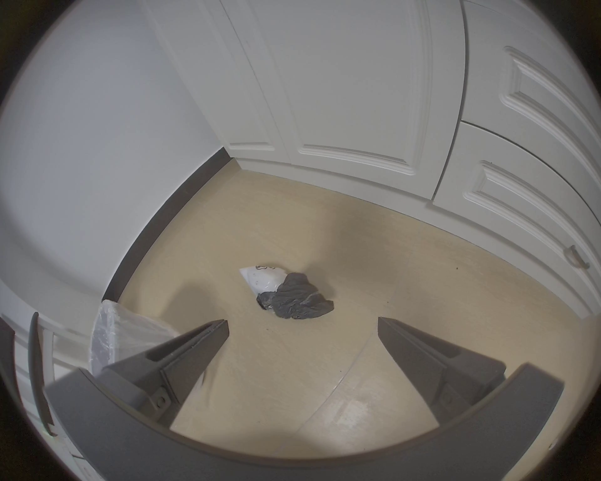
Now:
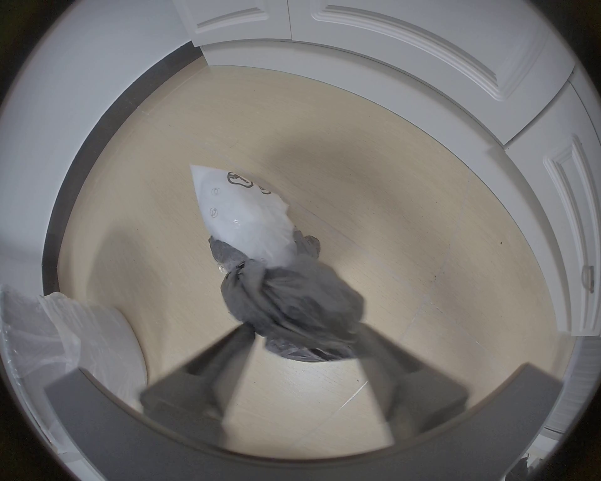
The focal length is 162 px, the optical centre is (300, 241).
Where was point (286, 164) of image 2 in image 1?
[297, 249]
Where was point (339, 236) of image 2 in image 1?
[325, 286]
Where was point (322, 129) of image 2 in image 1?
[316, 225]
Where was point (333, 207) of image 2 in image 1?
[322, 271]
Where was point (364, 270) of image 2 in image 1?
[339, 303]
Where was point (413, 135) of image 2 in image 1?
[374, 213]
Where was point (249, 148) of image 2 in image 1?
[277, 240]
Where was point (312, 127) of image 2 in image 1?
[311, 224]
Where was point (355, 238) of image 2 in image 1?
[334, 286]
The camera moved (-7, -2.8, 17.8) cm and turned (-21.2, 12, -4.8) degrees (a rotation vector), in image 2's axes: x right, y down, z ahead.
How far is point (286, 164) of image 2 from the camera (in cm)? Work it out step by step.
In image 1: (297, 249)
Lens distortion: small
Without the rotation = (297, 249) rotated by (21.2, -12, 4.8) degrees = (263, 185)
Shift in x = 263 - 286 = -23 px
Pixels from centre = 263 - 300 = -37 px
Depth = (focal length * move right - pixels from centre * move ahead) / shift = (162 * (-7) - (-37) * 17.8) / (-23) = (-1134 - (-658.6)) / (-23) = -475.4 / (-23) = 20.7 cm
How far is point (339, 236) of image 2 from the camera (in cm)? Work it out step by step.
In image 1: (325, 286)
Lens distortion: small
Without the rotation = (325, 286) rotated by (21.2, -12, 4.8) degrees = (289, 225)
Shift in x = 289 - 339 = -50 px
Pixels from centre = 289 - 300 = -11 px
Depth = (focal length * move right - pixels from centre * move ahead) / shift = (162 * (-7) - (-11) * 17.8) / (-50) = (-1134 - (-195.8)) / (-50) = -938.2 / (-50) = 18.8 cm
